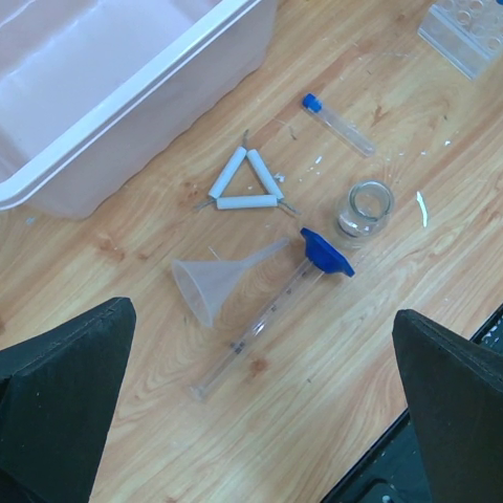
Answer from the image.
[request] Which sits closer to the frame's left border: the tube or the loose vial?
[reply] the tube
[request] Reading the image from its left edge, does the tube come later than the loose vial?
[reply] no
